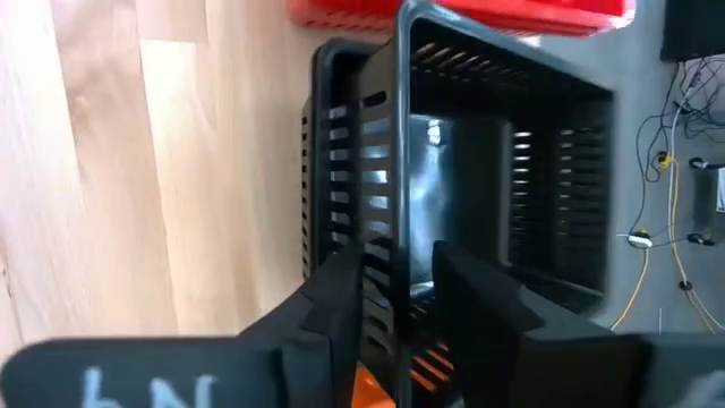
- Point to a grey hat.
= No grey hat in this image
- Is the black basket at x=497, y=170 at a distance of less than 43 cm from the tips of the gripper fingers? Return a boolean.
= True
